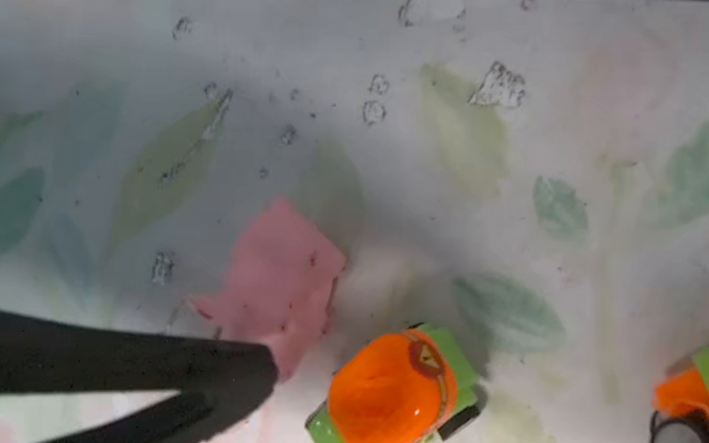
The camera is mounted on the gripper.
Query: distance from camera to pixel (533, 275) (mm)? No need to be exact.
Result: Its depth is about 172 millimeters.
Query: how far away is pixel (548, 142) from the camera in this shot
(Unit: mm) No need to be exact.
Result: I'd say 173 millimeters.
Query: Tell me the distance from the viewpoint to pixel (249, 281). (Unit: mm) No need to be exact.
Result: 187 millimeters or so.
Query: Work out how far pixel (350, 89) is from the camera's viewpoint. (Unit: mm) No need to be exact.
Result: 208 millimeters, roughly.
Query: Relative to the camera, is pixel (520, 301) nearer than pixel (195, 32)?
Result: Yes
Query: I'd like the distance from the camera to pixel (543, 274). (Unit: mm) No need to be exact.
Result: Approximately 171 millimeters.
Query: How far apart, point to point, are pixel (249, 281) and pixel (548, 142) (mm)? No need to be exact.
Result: It comes to 92 millimeters.
